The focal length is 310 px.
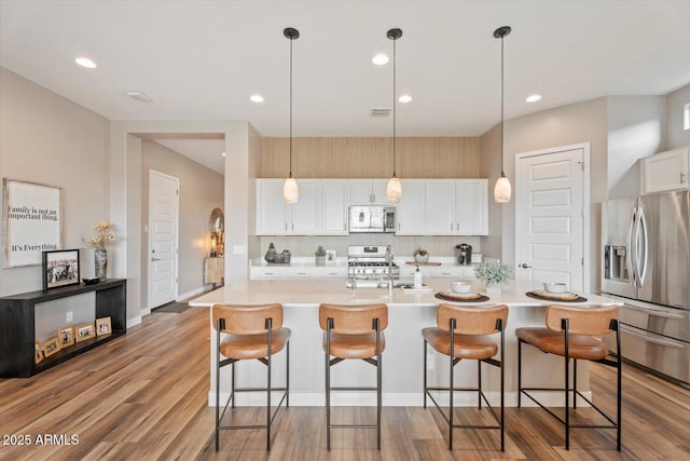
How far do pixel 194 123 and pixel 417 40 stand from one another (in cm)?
325

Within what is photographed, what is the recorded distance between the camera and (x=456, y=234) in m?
4.90

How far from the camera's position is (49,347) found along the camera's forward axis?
3350 millimetres

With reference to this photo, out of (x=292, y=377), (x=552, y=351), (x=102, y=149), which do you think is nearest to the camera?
(x=552, y=351)

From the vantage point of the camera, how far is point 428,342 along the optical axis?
2.25 metres

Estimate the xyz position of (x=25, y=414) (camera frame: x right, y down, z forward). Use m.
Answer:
(-2.48, 1.42, 2.42)

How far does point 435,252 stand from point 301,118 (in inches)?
116

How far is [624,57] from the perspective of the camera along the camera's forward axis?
286 centimetres

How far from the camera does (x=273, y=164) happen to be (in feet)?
17.1

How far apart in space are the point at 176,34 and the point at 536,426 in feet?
13.4

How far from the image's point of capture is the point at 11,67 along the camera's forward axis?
10.0 feet

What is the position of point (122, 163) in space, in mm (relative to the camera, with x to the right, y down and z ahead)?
(-3150, -946, 4410)

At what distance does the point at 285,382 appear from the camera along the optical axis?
101 inches

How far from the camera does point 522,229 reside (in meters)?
4.21

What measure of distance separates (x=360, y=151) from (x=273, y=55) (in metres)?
2.56

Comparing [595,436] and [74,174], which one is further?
[74,174]

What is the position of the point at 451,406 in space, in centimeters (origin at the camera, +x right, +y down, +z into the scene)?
(68, 112, 199)

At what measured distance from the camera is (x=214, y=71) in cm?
310

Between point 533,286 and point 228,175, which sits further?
point 228,175

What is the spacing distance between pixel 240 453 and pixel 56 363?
2.66 metres

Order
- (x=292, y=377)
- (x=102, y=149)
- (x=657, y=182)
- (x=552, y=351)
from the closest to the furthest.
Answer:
(x=552, y=351) → (x=292, y=377) → (x=657, y=182) → (x=102, y=149)

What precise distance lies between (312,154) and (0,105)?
11.7 feet

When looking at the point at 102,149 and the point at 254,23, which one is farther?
the point at 102,149
